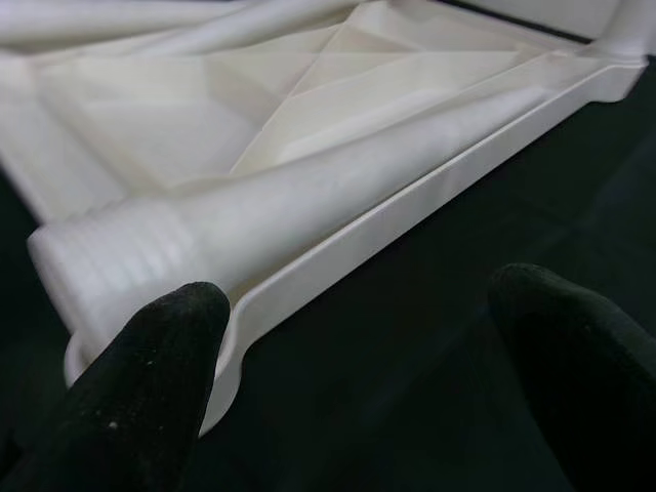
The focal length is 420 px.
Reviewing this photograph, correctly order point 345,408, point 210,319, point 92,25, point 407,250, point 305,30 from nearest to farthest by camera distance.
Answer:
point 210,319, point 345,408, point 407,250, point 92,25, point 305,30

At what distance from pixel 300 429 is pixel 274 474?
0.061ft

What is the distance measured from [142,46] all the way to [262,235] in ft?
0.89

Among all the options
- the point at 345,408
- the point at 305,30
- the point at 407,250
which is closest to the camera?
the point at 345,408

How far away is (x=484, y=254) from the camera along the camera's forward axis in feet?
0.82

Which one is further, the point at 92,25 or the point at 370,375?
the point at 92,25

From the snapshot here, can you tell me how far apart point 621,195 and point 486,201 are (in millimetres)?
111

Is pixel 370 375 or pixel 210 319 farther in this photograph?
pixel 370 375

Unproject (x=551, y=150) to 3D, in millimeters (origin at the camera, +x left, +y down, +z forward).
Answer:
(-186, -82, 349)

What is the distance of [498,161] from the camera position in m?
0.30

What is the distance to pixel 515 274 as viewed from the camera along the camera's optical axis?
0.305 ft

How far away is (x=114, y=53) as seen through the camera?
0.33 metres

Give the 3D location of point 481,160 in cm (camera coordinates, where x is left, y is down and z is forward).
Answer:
(-10.0, -5.8, 27.8)

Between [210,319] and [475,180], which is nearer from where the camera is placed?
[210,319]

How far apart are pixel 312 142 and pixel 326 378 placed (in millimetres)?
164

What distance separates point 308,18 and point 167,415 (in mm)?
447

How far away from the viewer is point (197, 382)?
3.06 inches

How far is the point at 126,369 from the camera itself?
0.06 metres

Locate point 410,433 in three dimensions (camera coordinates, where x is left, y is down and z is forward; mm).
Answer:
(-31, 74, 165)

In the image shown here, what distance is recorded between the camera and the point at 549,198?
0.30 m

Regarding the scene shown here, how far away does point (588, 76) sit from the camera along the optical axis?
376 mm

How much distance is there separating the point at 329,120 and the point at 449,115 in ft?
0.28

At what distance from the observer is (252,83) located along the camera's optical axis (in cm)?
33.3
